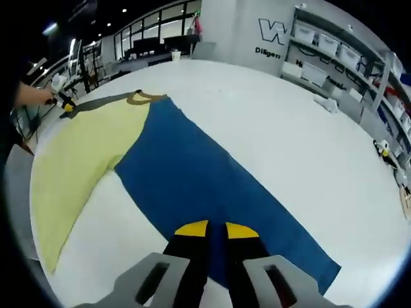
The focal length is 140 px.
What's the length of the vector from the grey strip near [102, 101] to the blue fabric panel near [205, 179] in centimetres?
About 45.9 cm.
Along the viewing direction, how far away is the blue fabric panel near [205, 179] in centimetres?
It's roughly 15.2 cm from the lens.
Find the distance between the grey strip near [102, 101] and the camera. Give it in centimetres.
Depth: 31.5 cm.
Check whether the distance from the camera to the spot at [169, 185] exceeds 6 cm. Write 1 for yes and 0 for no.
1
